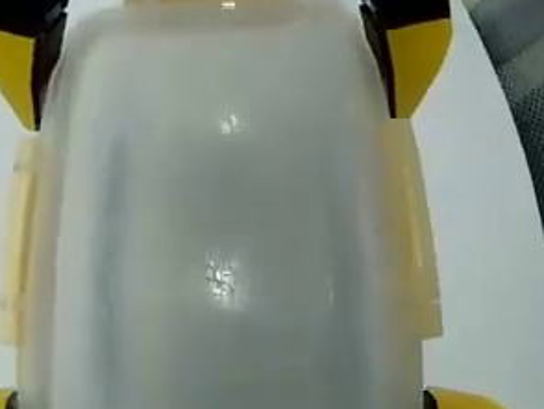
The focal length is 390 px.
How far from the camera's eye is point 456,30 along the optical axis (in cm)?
22.7

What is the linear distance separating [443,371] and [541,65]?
20.3cm

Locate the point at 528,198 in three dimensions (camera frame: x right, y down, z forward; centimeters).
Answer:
(14.6, -0.4, 18.8)

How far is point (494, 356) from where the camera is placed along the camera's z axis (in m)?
0.159

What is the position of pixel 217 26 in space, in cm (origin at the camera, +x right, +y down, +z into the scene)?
(-2.2, -7.5, 15.2)

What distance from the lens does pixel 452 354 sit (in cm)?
15.9

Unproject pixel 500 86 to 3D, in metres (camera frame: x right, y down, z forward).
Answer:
(0.150, -0.076, 0.215)

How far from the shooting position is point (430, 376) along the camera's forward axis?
156 mm

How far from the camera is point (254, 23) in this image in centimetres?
15.3

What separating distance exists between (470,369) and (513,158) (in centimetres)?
12.0

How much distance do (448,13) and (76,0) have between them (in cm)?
23.4

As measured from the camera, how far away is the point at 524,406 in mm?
151

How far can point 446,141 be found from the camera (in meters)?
0.195

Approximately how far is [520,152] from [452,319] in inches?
4.34

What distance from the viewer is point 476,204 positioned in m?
0.184

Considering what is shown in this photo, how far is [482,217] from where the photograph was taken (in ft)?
0.598
